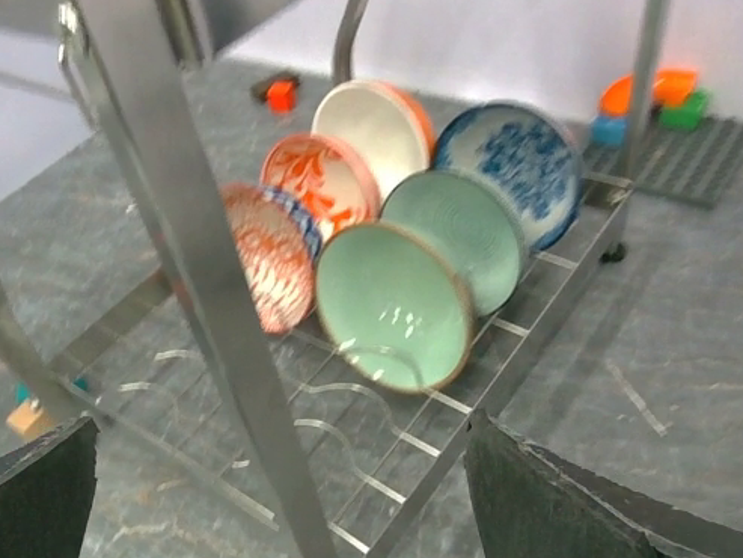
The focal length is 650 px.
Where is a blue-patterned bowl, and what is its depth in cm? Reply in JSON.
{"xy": [504, 144], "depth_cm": 50.7}
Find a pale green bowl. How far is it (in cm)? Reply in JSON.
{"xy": [394, 300], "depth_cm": 43.8}
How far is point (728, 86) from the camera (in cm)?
59.3
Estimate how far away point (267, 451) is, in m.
0.232
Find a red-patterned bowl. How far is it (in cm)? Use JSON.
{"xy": [273, 252], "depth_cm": 52.8}
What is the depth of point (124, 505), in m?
0.475
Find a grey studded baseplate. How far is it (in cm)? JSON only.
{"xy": [691, 159], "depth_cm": 58.6}
